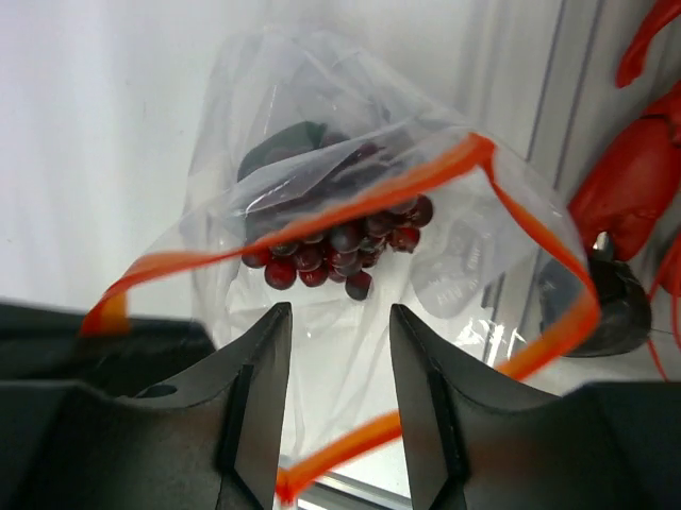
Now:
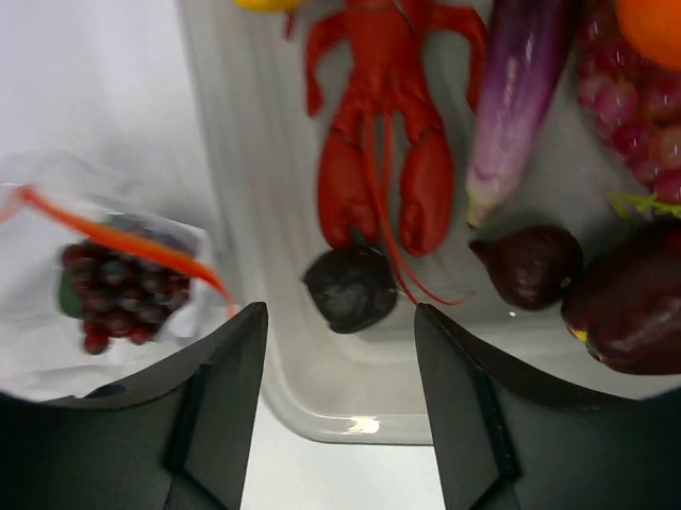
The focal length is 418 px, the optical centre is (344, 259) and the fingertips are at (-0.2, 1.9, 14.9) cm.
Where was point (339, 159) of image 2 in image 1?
[647, 159]
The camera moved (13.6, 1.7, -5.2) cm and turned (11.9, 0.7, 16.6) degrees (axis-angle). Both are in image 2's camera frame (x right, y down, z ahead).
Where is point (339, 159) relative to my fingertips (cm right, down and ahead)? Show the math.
In image 1: (647, 159)
Lens distortion: small
With the camera's turn undone = (647, 159) rotated by (-11.9, -0.7, -16.6) degrees = (599, 170)
Disparity in x = 599 - 339 = 260 px
Pixels from centre = 599 - 344 = 255 px
Depth = (focal length * move right - pixels from centre * move ahead) / disparity = (418 * 13.6 - 255 * (-5.2)) / 260 = (5684.8 - (-1326)) / 260 = 7010.8 / 260 = 27.0 cm
Right of the camera = (x - centre x) * depth / focal length = (339 - 344) * 27.0 / 418 = -0.3 cm
Down from the camera = (y - centre y) * depth / focal length = (159 - 259) * 27.0 / 418 = -6.5 cm
From the fingertips = (right, down, depth) - fingertips = (-0.3, -6.5, 27.0) - (-0.2, 1.9, 14.9) = (-0.1, -8.4, 12.1) cm
Between the fingers? no
